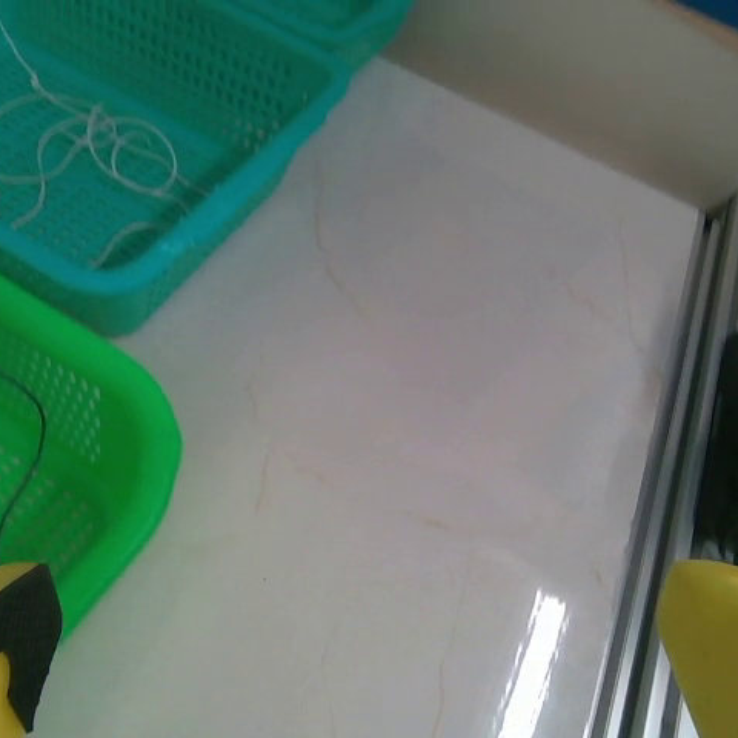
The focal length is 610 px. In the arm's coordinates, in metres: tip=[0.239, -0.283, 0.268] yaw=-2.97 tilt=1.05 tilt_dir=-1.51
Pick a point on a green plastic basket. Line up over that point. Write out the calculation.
Green plastic basket: at (88, 511)
Where the gripper would land: (262, 717)
Error right in the image ~ -0.103 m
Error up in the image ~ 0.097 m
Image right, in the arm's axes = (cos(yaw), sin(yaw)) = (cos(-2.97), sin(-2.97)) = (-0.985, -0.171)
Image up, in the arm's axes = (-sin(yaw), cos(yaw)) = (0.171, -0.985)
Move = error right * image right + error up * image up = -0.103 * (-0.985, -0.171) + 0.097 * (0.171, -0.985) = (0.118, -0.078) m
Target = tip + move = (0.239, -0.283) + (0.118, -0.078) = (0.357, -0.361) m
Length of the move = sqrt(0.118**2 + (-0.078)**2) = 0.141 m
Lined up before the move (within 0.02 m)? 0.141 >= 0.02, so no
